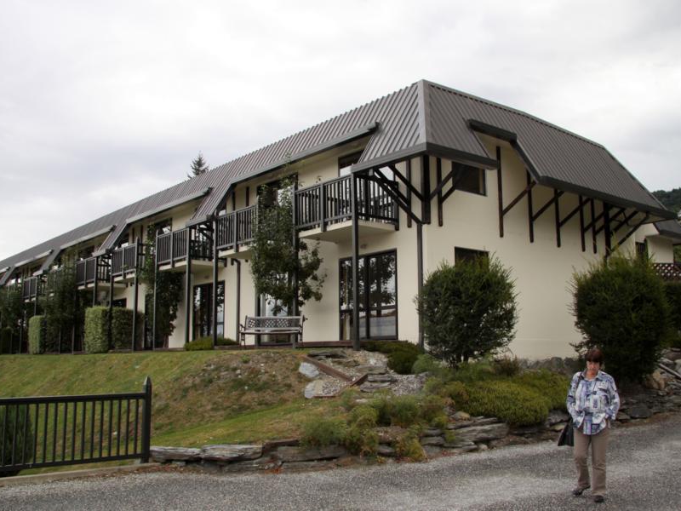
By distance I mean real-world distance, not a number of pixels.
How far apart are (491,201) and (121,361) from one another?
40.0 ft

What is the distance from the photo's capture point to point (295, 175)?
19.9 metres

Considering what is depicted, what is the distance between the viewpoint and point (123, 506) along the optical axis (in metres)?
7.26

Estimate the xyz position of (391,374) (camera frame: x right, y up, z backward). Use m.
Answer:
(1.05, -2.46, -13.61)

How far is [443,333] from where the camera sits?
1270cm

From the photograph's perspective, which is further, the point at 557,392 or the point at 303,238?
the point at 303,238

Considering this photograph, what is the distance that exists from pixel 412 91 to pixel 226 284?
390 inches

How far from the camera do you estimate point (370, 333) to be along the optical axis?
17.0 metres

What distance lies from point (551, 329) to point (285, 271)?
782 cm

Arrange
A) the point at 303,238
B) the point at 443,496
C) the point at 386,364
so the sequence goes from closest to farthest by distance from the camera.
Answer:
the point at 443,496 < the point at 386,364 < the point at 303,238

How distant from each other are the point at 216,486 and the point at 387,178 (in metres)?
9.95

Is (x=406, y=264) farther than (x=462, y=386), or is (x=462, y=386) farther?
(x=406, y=264)

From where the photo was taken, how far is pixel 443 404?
11.1 metres

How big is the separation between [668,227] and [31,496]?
2479 cm

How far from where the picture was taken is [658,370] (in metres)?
16.3

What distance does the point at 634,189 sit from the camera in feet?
68.7

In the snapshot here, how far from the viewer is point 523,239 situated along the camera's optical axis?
1896 centimetres

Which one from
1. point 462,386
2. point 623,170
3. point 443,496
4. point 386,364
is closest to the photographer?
point 443,496

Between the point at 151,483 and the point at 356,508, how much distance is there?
289 cm

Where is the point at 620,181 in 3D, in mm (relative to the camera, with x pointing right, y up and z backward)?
(8888, 2334, -20773)

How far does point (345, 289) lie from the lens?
58.6ft

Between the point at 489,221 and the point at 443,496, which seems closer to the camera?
the point at 443,496

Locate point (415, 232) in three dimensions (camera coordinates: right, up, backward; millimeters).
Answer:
(1859, 557, -16229)
